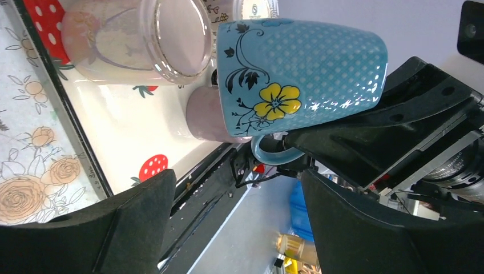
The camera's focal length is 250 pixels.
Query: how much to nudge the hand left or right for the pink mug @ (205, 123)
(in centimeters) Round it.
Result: left 5
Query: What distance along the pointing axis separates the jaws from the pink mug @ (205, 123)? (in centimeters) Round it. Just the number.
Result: 17
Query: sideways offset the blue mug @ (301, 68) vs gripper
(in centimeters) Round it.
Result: right 4
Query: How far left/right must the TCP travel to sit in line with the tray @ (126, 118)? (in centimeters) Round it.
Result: left 14
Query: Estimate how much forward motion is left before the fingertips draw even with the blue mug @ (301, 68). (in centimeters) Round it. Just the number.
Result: 4
